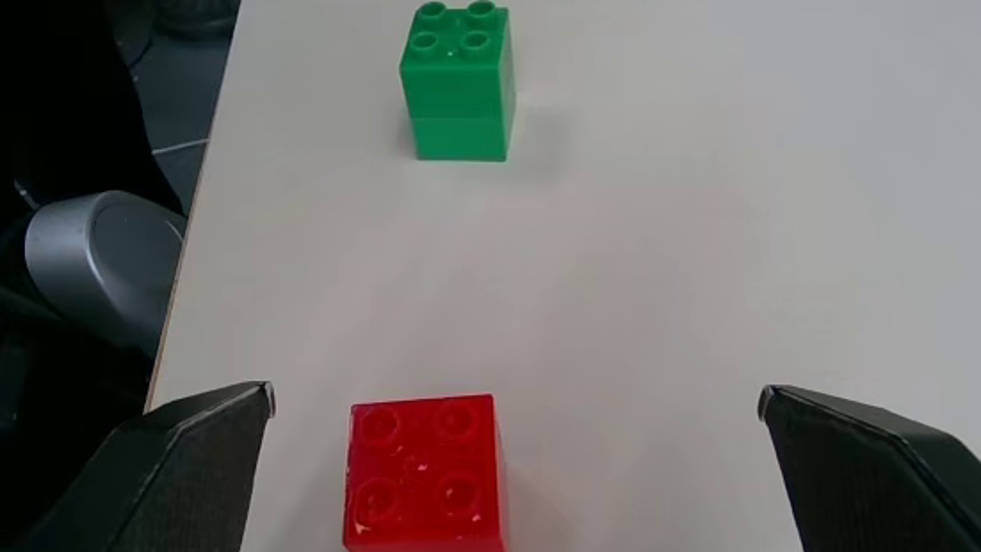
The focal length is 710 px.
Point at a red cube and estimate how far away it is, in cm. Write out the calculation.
Position in the image: (424, 487)
Endpoints: (346, 500), (499, 488)
Span in the image = √((499 - 346)² + (500 - 488)²) = 153 px
True span ≈ 3.0 cm
Distance from the camera = focal length × true span / span in the image = 710 × 3.0 / 153 = 13.9 cm
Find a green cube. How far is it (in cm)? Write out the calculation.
Position in the image: (458, 77)
Endpoints: (456, 9), (456, 159)
Span in the image = 159 - 9 = 150 px
True span ≈ 4.6 cm
Distance from the camera = focal length × true span / span in the image = 710 × 4.6 / 150 = 21.8 cm
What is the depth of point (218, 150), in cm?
25.6
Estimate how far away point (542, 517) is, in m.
0.17
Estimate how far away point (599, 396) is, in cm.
18.2
